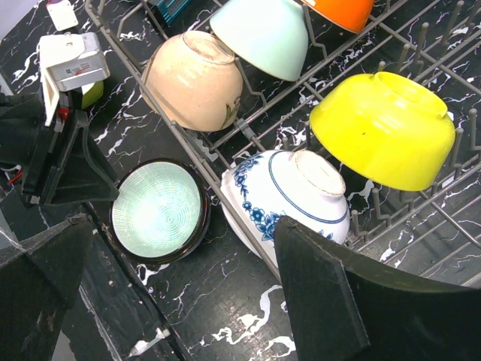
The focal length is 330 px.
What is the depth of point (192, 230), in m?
0.36
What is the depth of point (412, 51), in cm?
38.9
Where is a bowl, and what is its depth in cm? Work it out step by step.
Position in the image: (381, 123)
Edge pixels: (327, 95), (445, 159)
Span in the image = √((445 - 327)² + (159 - 95)²) = 134 px
Physical span ≈ 9.8 cm
Distance from the camera = focal length × physical span / span in the image = 330 × 9.8 / 134 = 24.1 cm
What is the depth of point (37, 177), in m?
0.28
